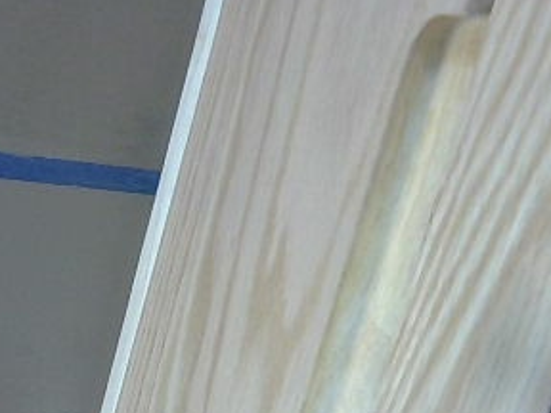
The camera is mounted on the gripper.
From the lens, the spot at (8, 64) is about 317 mm away.
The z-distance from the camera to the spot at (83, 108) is 332 mm.
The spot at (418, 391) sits 196 mm from the camera.
